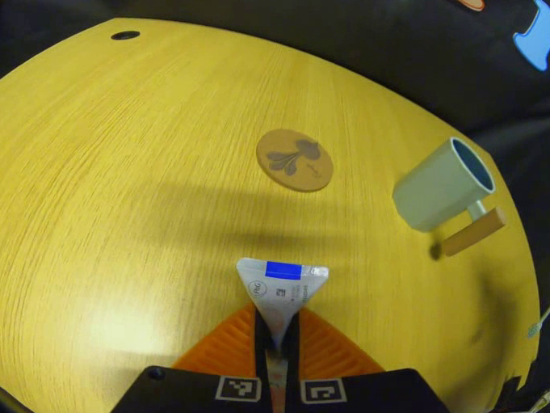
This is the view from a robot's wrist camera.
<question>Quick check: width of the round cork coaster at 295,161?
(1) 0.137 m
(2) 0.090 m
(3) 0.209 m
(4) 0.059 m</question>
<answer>2</answer>
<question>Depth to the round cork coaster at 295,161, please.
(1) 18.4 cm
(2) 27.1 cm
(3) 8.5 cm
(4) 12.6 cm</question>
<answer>2</answer>
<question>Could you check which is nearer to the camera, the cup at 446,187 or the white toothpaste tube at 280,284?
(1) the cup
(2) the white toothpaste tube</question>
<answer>2</answer>
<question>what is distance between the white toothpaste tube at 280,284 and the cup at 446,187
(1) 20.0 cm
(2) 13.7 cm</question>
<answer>1</answer>
